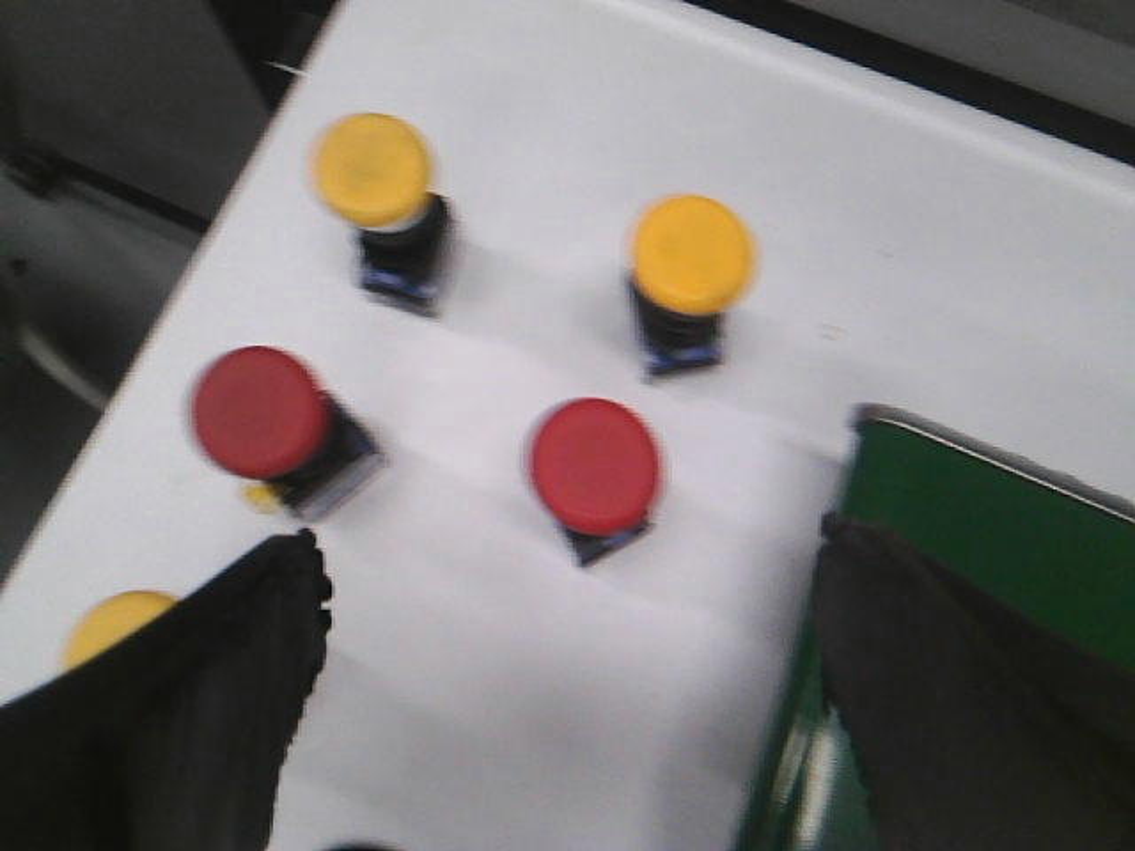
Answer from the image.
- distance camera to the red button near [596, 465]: 0.239 meters
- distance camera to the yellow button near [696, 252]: 0.260 meters
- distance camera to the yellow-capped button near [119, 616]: 0.227 meters
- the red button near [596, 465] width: 0.035 meters
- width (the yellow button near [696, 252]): 0.037 meters
